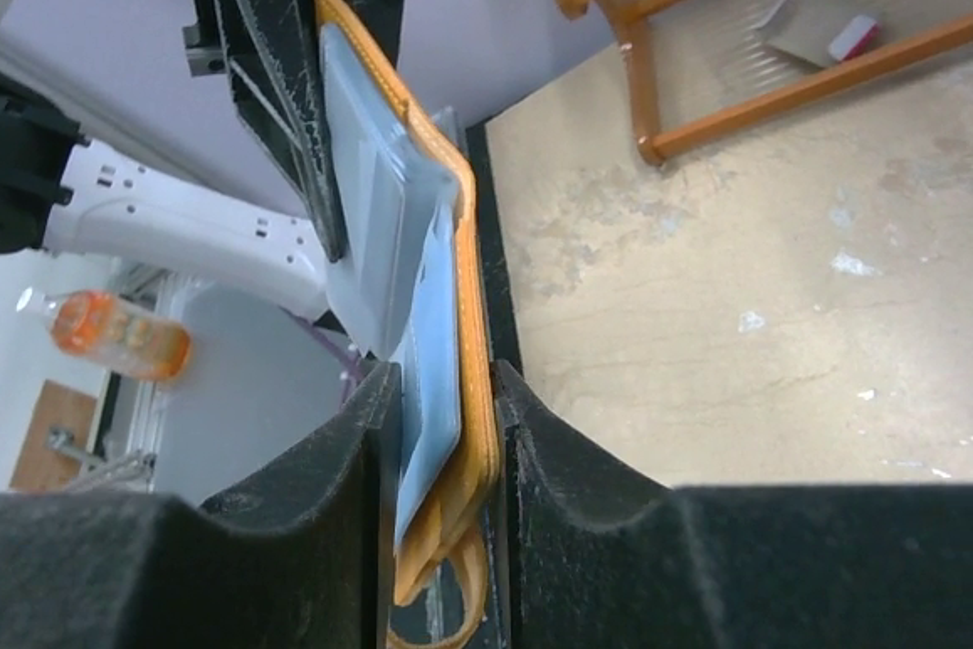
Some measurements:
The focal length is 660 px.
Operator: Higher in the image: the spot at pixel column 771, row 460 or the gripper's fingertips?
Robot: the gripper's fingertips
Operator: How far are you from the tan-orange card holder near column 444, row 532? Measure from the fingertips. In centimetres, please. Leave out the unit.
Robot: 4
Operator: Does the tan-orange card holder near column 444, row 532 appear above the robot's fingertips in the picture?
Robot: no
